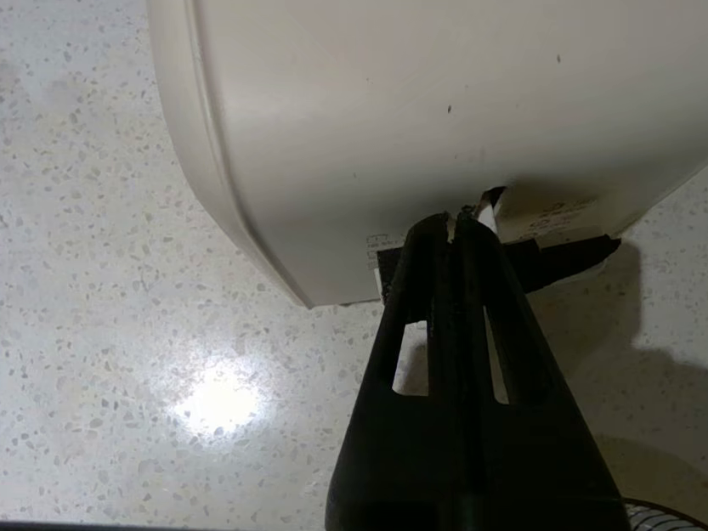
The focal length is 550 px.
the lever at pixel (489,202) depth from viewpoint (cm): 11.0
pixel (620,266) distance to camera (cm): 25.3
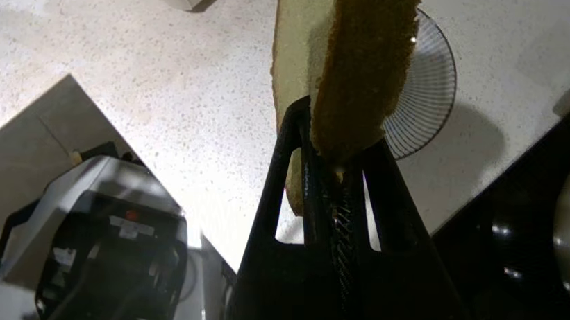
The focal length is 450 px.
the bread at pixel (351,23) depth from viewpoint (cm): 6.9
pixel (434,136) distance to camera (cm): 49.8
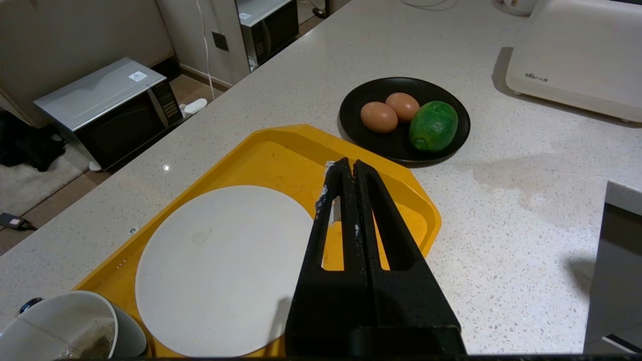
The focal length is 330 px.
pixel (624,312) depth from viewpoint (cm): 62.6
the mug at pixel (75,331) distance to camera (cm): 28.8
